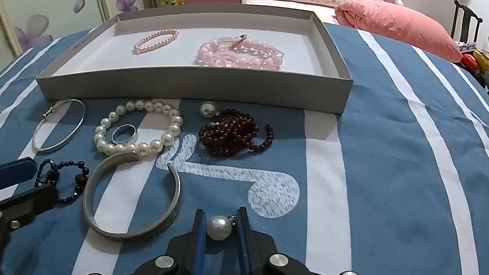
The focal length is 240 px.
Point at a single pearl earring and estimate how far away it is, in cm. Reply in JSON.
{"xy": [219, 228], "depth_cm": 11.7}
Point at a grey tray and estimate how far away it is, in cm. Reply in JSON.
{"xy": [191, 87], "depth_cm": 18.5}
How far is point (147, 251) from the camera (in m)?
0.119
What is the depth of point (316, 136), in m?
0.166
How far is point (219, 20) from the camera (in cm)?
31.1
